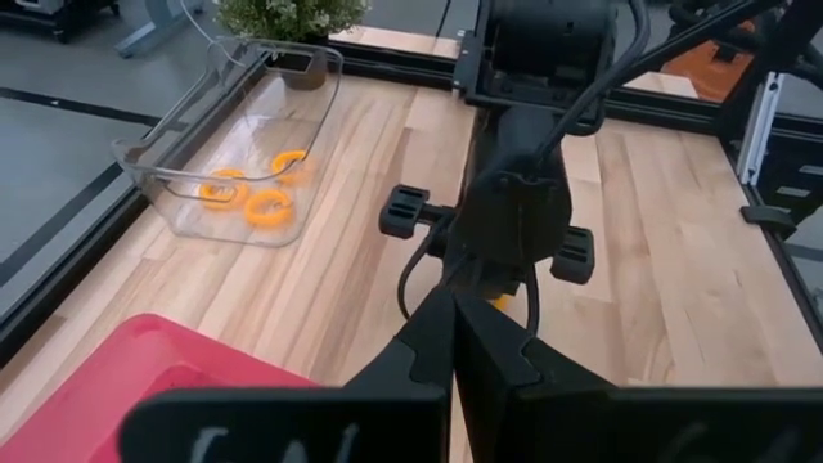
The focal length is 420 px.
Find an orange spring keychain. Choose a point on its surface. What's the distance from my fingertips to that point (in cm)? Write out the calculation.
Where the fingertips would meet: at (453, 308), depth ≈ 11.0 cm
Orange spring keychain: at (264, 219), depth ≈ 46.4 cm
Ahead = object depth - fingertip depth = 46.4 - 11.0 = 35.4 cm
Right of the fingertips ≈ -17.8 cm
Down from the fingertips ≈ -3.7 cm
Total distance = √(ahead² + right² + down²) = √(35.4² + (-17.8)² + (-3.7)²) = 39.8 cm
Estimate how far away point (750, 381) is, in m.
0.381
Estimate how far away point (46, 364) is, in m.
0.347
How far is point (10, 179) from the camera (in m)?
1.644
